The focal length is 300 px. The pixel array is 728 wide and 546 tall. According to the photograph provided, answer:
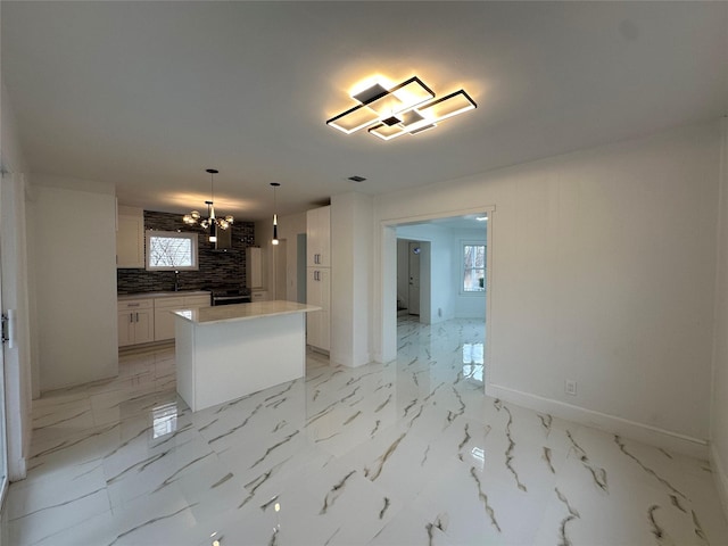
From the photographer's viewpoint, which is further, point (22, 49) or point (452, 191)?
point (452, 191)

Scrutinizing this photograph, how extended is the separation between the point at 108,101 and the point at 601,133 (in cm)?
355

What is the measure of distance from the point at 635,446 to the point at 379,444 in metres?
2.07

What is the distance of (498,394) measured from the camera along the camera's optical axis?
3318 mm

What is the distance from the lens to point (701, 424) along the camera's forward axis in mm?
2289

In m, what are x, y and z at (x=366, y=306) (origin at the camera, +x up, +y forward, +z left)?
(-0.50, 4.54, -0.04)

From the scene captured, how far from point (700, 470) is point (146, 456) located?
4056mm

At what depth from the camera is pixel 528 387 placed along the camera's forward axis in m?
3.12

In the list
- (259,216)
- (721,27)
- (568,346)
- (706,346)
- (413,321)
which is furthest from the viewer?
(413,321)

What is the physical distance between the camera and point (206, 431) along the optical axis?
265 cm

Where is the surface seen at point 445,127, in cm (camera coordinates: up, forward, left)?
(110, 230, -62)

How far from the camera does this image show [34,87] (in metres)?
1.78

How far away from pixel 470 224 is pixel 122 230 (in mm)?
6983

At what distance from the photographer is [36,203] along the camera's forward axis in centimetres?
343

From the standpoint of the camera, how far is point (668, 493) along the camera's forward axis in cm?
194

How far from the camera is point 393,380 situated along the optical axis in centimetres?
385

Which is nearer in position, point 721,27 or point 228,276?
point 721,27

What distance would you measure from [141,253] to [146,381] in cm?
259

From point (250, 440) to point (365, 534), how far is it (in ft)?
4.24

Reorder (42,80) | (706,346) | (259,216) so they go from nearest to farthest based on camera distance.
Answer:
(42,80) < (706,346) < (259,216)

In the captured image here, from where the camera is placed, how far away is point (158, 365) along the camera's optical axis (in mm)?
4438

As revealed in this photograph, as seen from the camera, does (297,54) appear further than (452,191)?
No

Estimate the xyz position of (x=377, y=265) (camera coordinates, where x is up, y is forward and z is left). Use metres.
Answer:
(0.11, 4.50, -0.19)
